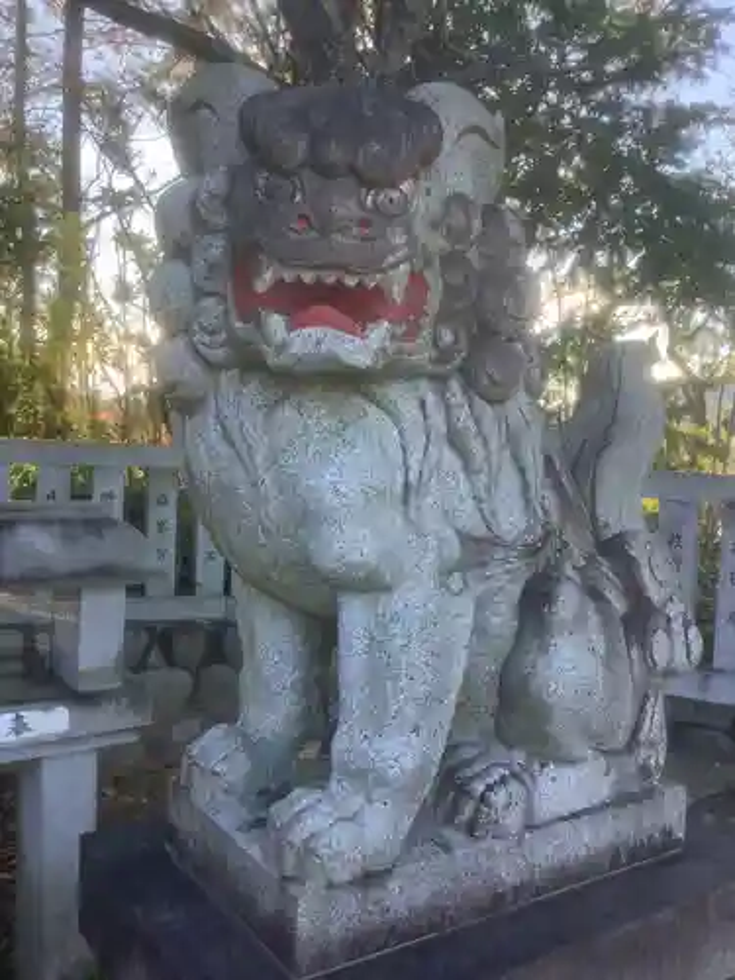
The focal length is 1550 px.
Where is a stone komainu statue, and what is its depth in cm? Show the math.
Location: (404, 477)
Endpoints: (293, 89), (498, 830)
Size in pixels = √((498 − 293)² + (830 − 89)²) = 769 px
Physical size ≈ 110.0 cm
Depth = focal length × physical size ÷ size in pixels = 1550 × 110.0 ÷ 769 = 221.7 cm
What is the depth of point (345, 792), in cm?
218.0
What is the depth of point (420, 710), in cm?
219.8
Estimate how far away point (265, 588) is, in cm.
231.4
